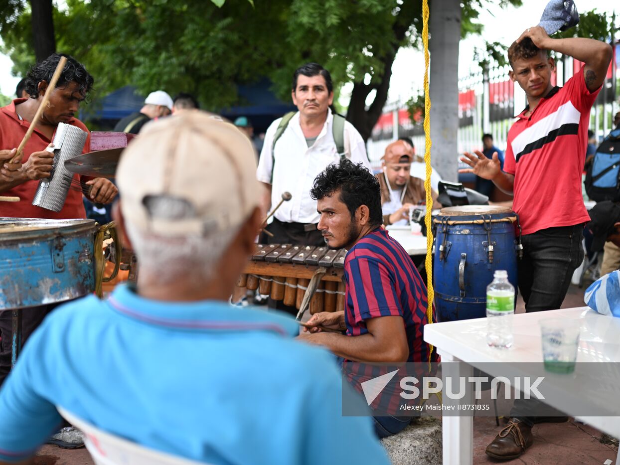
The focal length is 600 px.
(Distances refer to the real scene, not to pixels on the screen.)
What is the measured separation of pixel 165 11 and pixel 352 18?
2.59 meters

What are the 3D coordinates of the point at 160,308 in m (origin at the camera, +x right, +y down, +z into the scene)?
(-0.25, 0.13, 1.03)

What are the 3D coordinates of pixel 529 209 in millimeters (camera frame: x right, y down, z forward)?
(1235, -132, 3390)

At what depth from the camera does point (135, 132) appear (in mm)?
6495

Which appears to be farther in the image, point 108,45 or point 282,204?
point 108,45

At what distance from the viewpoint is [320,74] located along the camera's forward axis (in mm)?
4656

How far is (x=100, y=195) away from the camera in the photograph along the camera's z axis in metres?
3.41

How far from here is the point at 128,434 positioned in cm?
105

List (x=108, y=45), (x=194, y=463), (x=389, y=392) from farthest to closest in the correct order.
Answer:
(x=108, y=45), (x=389, y=392), (x=194, y=463)

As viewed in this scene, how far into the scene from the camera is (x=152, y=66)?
816 cm

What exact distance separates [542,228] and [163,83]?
244 inches

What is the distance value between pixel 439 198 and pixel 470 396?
11.9 ft

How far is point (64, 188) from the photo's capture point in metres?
3.20

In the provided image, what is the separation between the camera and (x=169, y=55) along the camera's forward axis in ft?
26.7

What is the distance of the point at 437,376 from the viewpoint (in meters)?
3.34

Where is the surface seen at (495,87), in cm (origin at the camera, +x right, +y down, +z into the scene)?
(406, -317, 1315)

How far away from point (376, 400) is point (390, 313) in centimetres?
42

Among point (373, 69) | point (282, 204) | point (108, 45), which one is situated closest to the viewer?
point (282, 204)

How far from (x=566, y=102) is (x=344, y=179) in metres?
1.35

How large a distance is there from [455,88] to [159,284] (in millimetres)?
6586

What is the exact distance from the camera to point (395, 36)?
8.43 meters

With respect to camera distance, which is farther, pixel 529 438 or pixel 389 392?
pixel 529 438

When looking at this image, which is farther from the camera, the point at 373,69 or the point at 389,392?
the point at 373,69
